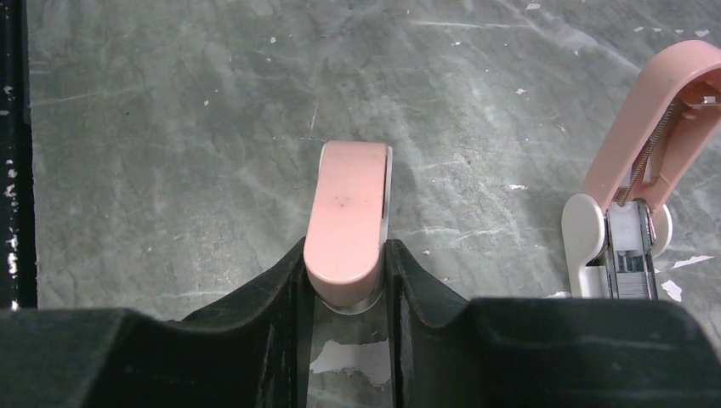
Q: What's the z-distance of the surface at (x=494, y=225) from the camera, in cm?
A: 15.7 cm, roughly.
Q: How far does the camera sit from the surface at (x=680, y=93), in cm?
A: The surface at (x=680, y=93) sits about 10.4 cm away.
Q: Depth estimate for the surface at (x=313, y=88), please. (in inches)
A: It's roughly 6.8 in from the lens.
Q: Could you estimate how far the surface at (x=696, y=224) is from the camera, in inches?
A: 6.2 in.
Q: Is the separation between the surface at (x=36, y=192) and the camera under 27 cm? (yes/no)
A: Yes
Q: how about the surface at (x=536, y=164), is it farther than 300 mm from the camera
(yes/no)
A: No
